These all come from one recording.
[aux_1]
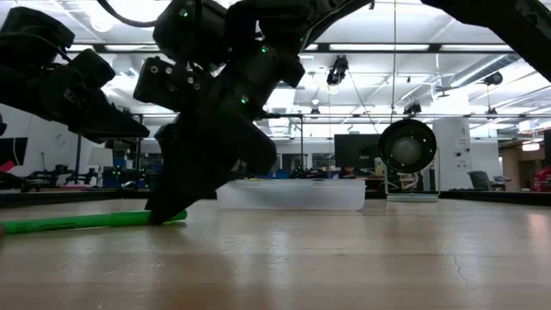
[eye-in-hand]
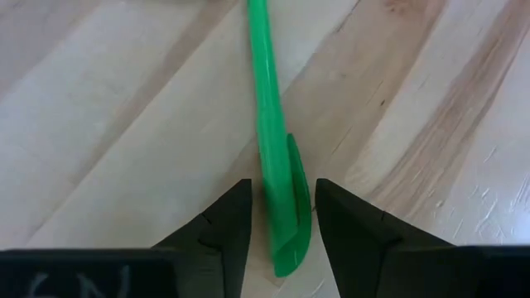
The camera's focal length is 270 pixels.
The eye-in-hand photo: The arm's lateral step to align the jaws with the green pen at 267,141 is 0.9 centimetres left.
